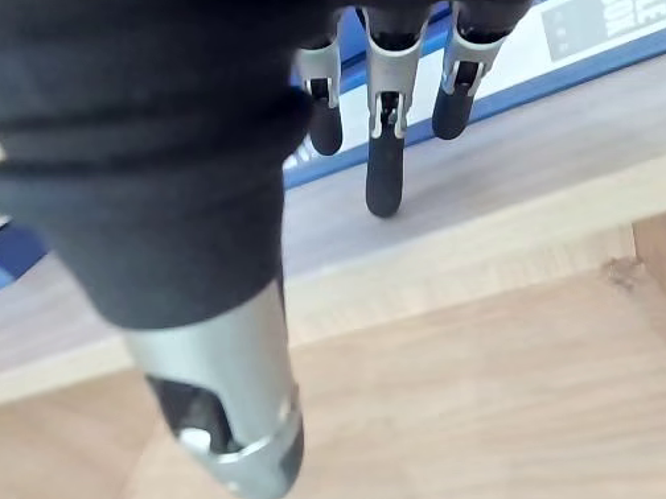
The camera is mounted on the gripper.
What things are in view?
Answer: A black and silver robot hand, blue and white items with some lettering, and a pale wooden shelf.
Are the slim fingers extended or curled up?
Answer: extended
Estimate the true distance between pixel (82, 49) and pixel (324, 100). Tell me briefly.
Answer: It comes to 125 mm.
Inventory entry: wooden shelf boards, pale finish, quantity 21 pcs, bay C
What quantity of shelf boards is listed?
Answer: The entry lists 21 pcs of shelf boards.
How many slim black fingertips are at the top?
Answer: There are three slim black fingertips at the top.
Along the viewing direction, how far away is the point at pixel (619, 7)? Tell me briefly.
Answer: Approximately 168 mm.
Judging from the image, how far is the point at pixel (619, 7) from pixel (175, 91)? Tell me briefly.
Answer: 208 mm
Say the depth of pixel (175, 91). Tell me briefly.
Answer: Looks like 47 mm.
